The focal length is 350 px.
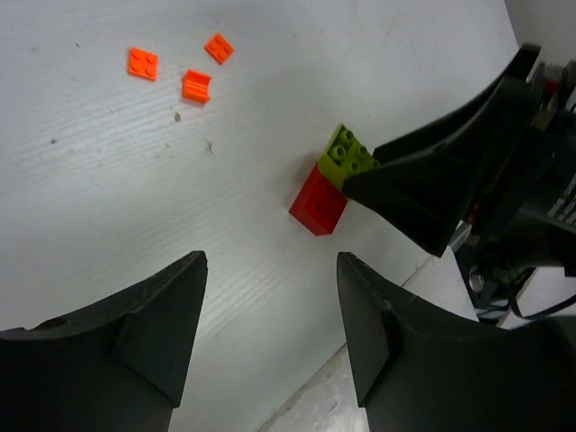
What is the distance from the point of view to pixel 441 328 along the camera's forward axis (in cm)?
6.9

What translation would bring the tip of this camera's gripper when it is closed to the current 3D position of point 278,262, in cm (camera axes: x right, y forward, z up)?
(-0.2, 10.6, -1.4)

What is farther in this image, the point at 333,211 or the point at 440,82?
the point at 440,82

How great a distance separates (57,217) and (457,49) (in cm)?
46.6

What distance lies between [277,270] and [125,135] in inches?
5.19

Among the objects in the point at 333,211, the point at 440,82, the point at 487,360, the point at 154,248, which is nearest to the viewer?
the point at 487,360

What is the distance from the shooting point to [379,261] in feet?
1.034

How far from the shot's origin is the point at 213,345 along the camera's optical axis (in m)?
0.222

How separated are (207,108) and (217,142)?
2.4 cm

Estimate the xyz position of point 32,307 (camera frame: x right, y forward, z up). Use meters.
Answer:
(-0.127, 0.172, -0.043)

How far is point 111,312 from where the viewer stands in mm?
82

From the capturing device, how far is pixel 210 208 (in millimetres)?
229

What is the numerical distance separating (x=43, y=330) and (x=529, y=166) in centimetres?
19.9

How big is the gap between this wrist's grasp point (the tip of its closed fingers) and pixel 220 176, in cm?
10.6

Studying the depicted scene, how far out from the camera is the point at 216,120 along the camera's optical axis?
9.36 inches

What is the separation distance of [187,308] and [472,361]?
94 millimetres

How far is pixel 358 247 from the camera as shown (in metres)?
0.302

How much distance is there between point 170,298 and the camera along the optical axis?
0.101 metres

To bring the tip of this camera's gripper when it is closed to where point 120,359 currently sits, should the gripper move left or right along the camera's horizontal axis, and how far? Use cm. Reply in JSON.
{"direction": "left", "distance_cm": 2.9}

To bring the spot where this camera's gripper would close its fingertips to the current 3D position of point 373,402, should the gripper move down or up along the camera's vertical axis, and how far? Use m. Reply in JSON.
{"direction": "down", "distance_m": 0.032}

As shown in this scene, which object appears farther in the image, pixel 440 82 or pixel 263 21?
pixel 440 82

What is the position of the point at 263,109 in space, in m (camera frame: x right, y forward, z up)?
(-0.020, 0.260, 0.083)

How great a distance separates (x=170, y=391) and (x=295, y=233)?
0.173 metres

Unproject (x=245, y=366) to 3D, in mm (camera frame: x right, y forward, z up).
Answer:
(-30, 233, -97)

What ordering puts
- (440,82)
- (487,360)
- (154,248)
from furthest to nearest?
(440,82), (154,248), (487,360)

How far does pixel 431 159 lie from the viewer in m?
0.198

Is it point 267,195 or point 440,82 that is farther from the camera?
point 440,82
